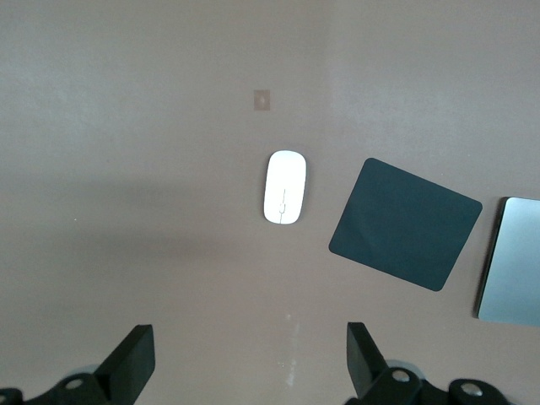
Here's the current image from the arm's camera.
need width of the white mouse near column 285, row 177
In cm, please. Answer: 6
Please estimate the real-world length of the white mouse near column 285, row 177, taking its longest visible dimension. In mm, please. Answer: 110
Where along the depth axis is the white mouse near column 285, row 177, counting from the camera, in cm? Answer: 49
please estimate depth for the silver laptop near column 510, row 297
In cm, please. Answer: 54
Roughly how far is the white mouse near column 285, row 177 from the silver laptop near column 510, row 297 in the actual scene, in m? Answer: 0.43
